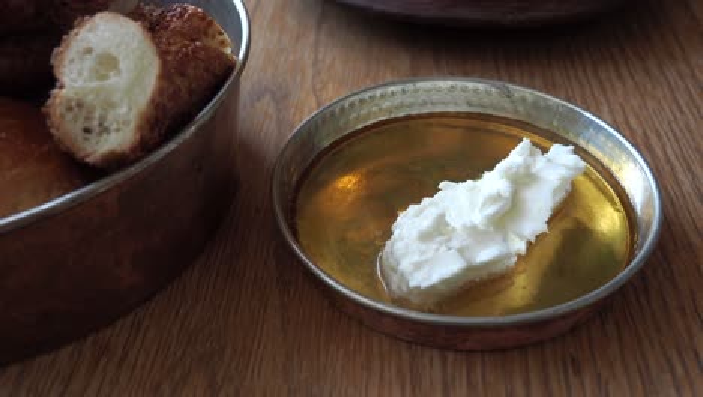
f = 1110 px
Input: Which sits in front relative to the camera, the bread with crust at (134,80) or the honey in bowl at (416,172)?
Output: bread with crust
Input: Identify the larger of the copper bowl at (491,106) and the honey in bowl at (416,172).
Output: copper bowl
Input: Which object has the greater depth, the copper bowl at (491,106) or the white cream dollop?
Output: copper bowl
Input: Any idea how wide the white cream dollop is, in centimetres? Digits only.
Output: 3.7
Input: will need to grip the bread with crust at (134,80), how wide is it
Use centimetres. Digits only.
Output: 4.4
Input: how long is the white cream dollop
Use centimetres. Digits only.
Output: 8.0
